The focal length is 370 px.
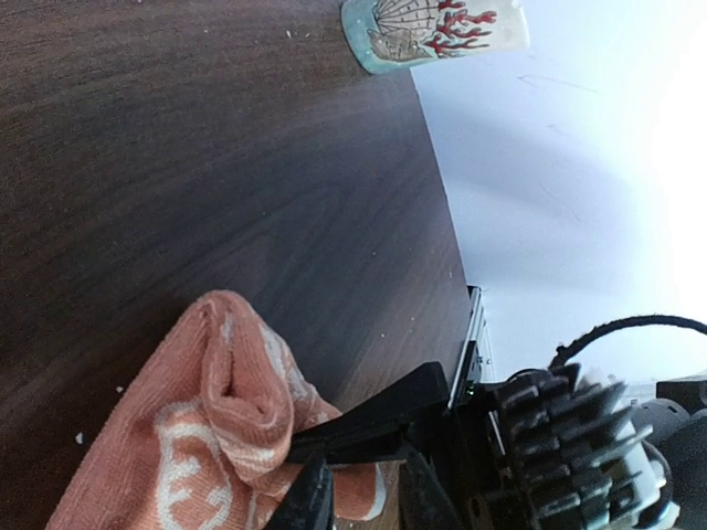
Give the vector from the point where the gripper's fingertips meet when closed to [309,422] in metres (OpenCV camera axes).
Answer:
(-0.024, 0.009, 0.054)

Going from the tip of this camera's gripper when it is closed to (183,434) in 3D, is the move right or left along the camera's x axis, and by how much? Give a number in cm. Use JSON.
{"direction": "left", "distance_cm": 6.0}

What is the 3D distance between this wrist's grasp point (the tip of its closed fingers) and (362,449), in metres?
0.071

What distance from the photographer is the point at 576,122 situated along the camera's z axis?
41.0 cm

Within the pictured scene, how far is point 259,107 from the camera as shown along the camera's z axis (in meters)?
0.169

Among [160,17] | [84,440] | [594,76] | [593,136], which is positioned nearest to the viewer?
[84,440]

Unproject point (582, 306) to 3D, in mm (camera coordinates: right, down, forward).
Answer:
(361, 50, 538)

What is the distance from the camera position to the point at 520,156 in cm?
46.0

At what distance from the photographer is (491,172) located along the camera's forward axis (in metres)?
0.486

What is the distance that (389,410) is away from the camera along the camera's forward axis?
14.0cm

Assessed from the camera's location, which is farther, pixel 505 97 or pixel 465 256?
pixel 465 256

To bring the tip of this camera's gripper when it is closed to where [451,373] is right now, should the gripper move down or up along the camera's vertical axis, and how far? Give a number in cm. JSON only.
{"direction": "down", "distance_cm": 6.5}

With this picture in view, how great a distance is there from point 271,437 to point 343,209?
6.16 inches

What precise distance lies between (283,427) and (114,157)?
0.109 metres

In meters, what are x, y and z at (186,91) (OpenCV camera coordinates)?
(-0.073, -0.076, 0.129)

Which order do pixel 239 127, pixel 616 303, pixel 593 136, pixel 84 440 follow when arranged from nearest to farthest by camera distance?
pixel 84 440 → pixel 239 127 → pixel 593 136 → pixel 616 303

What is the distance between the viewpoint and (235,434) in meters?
0.111

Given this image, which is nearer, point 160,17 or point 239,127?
point 160,17

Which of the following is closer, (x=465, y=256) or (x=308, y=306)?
(x=308, y=306)

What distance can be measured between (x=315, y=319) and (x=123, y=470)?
0.416 ft

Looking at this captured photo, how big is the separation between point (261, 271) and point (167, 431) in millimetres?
84

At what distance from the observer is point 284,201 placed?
0.183m

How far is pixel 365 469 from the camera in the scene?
162 millimetres

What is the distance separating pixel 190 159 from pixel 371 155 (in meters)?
0.173

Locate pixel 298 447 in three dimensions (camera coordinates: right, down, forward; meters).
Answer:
(-0.026, 0.069, 0.137)

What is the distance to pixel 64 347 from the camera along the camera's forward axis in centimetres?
8.4

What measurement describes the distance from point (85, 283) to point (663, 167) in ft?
1.983
